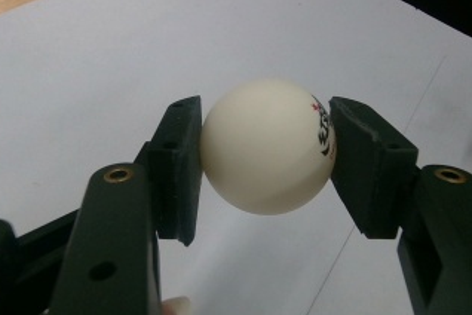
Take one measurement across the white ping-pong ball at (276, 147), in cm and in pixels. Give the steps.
Actual size ≈ 4.2 cm
Opposite edges: (201, 147), (337, 147)
Apparent size = 337 - 201 = 136 px
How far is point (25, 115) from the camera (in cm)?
20.3
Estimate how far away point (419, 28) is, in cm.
35.0
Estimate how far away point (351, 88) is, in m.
0.276
